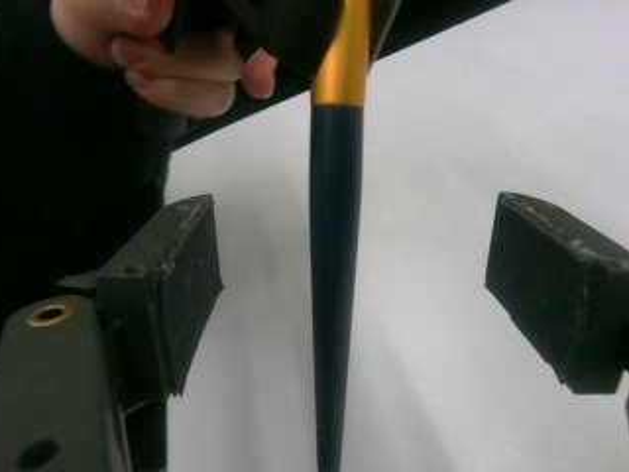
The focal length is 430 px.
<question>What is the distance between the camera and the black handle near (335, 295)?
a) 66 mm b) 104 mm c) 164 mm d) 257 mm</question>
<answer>b) 104 mm</answer>
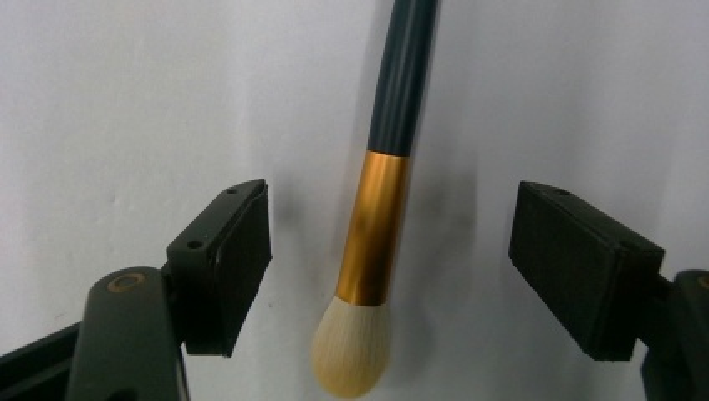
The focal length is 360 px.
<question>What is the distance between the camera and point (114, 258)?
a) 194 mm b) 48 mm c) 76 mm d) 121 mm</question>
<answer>d) 121 mm</answer>
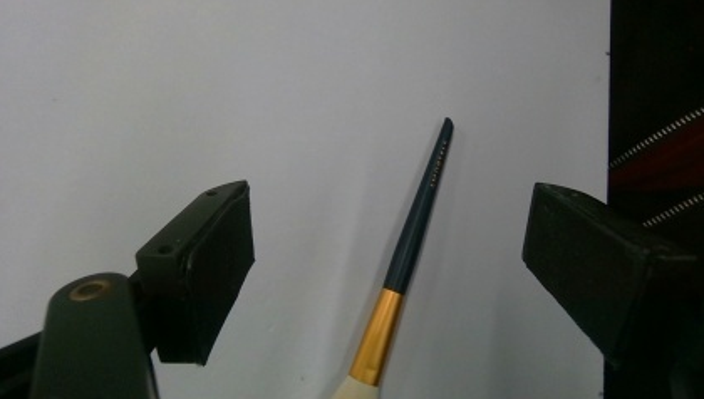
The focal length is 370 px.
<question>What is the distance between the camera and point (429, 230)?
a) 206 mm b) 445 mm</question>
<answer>a) 206 mm</answer>
